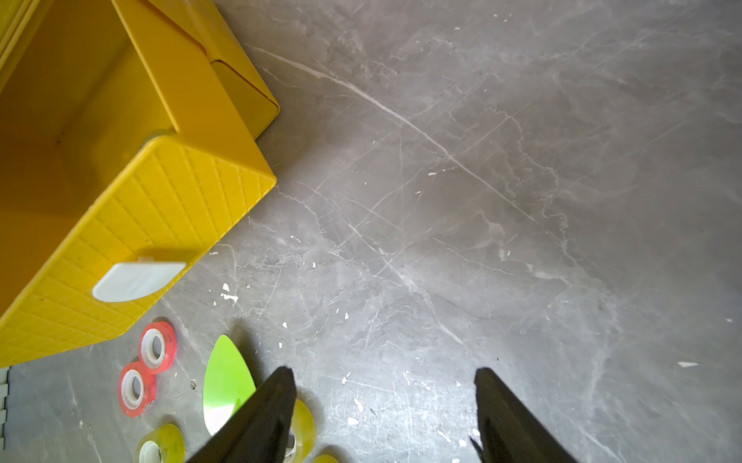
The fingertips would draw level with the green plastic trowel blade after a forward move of 0.102 m.
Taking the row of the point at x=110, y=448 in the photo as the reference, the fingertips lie above it.
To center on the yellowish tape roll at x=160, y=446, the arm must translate left.
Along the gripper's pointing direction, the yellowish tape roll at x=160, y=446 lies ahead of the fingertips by 0.080 m.
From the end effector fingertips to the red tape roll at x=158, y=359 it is 0.321 m.
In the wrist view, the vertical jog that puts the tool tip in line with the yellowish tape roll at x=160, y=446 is 0.208 m down.
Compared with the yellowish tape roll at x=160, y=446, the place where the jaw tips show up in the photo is higher.
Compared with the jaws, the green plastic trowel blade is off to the left.
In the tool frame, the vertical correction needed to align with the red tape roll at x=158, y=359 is 0.158 m down.
